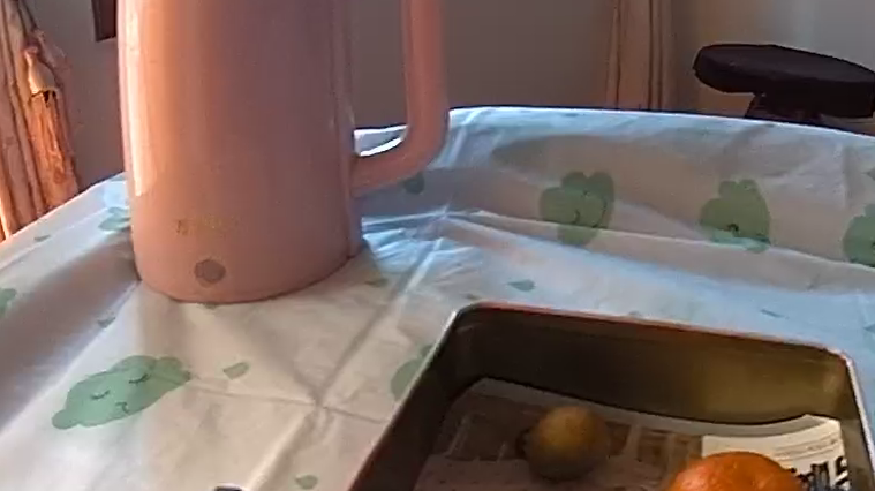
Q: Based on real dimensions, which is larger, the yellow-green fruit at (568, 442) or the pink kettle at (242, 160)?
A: pink kettle
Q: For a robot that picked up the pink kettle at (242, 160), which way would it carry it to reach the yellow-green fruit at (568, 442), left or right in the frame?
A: right
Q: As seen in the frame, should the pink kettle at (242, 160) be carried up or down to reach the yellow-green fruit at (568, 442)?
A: down
